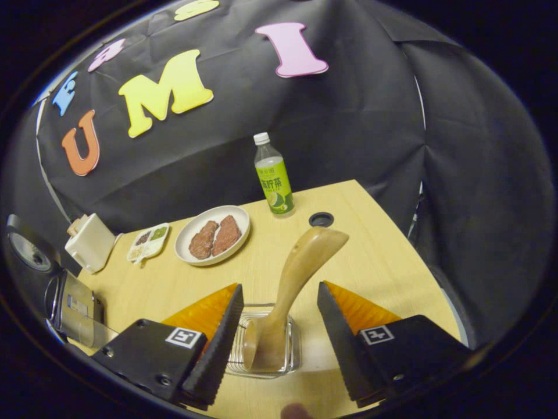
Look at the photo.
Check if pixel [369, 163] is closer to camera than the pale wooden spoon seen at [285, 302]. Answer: no
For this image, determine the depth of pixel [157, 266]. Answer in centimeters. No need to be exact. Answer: 39 cm
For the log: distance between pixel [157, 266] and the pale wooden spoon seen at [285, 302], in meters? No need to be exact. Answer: 0.43 m
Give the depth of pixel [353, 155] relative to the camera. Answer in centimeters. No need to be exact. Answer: 60 cm
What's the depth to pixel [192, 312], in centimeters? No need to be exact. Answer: 9 cm
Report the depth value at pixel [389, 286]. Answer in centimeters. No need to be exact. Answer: 22 cm
